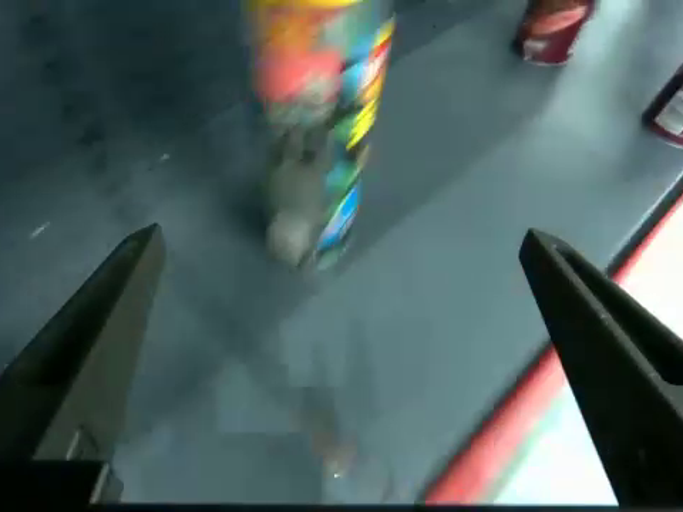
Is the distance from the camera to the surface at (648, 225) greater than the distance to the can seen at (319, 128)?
Yes
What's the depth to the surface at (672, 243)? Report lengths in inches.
15.5
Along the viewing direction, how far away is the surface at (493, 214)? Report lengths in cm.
39.9
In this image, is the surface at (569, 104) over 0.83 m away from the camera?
No
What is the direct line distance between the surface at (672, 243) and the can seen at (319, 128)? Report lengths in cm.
31.8
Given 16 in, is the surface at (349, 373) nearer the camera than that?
Yes
